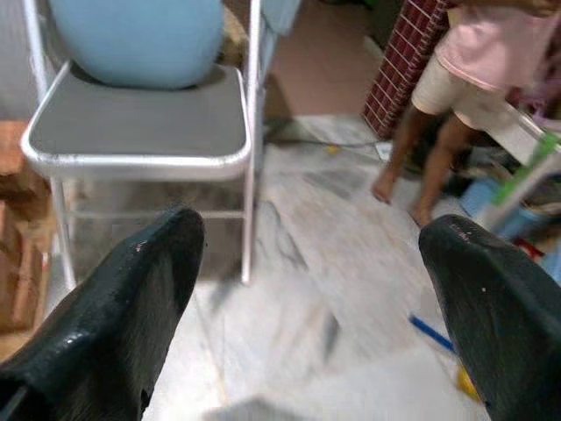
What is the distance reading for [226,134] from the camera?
672 mm

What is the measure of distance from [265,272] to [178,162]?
45.0 cm

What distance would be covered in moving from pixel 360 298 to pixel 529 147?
57.2 centimetres

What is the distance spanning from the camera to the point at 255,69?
759mm

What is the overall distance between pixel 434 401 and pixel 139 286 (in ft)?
3.056

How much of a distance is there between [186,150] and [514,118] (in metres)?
0.828

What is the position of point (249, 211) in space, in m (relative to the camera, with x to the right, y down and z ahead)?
(-0.079, 0.010, 0.853)

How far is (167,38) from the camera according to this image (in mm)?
665

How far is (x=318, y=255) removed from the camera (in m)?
1.006

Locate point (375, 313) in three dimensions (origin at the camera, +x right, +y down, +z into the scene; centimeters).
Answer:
(24.0, 27.3, 91.7)

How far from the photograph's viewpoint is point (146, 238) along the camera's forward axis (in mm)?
75

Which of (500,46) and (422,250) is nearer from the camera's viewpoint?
(422,250)

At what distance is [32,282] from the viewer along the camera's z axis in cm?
79.4

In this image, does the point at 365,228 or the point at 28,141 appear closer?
the point at 28,141

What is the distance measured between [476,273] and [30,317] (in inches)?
36.40

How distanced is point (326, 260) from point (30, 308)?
2.333 ft

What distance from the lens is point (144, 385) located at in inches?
2.80

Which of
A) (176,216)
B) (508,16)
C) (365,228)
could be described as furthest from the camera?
(365,228)

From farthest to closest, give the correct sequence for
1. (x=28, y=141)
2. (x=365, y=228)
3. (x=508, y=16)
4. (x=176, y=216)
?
(x=365, y=228), (x=508, y=16), (x=28, y=141), (x=176, y=216)

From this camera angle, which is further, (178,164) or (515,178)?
(515,178)

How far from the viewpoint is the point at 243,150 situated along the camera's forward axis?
0.648 meters

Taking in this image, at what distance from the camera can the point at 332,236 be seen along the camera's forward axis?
1.057 meters

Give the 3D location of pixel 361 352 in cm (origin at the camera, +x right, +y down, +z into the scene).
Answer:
(18.9, 34.6, 85.2)
